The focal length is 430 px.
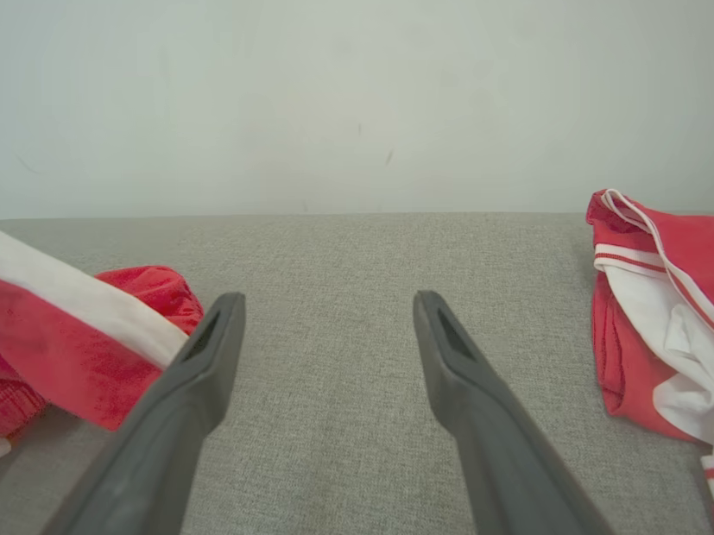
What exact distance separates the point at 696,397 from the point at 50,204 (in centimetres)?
78.6

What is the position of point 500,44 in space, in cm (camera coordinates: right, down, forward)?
(13.7, -21.5, 40.5)

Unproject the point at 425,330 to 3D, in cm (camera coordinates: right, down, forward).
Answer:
(1.5, 1.4, 9.6)

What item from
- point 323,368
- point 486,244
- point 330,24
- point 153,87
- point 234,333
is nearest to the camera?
point 234,333

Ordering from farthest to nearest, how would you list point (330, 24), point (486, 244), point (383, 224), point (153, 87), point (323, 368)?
point (153, 87) → point (330, 24) → point (383, 224) → point (486, 244) → point (323, 368)

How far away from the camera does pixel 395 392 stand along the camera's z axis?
7.91 inches

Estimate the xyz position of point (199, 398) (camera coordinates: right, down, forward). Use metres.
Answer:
(-0.029, 0.024, 0.078)

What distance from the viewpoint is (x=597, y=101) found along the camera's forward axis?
1.368ft

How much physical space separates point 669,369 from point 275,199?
458mm

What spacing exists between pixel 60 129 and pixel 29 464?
1.743 ft

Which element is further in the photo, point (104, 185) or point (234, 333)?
point (104, 185)

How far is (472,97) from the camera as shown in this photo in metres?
0.44

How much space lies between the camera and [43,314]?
0.14 m

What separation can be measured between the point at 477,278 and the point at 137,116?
1.572ft

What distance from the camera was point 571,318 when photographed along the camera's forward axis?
23.0cm

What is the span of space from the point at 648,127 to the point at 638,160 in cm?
3.5

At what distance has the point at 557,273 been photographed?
267 mm

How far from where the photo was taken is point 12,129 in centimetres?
57.2

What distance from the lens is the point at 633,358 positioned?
19.0cm

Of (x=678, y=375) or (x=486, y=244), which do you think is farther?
(x=486, y=244)

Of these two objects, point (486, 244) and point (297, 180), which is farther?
point (297, 180)

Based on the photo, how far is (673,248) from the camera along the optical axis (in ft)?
0.70

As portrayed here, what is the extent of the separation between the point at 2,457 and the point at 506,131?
1.567 feet
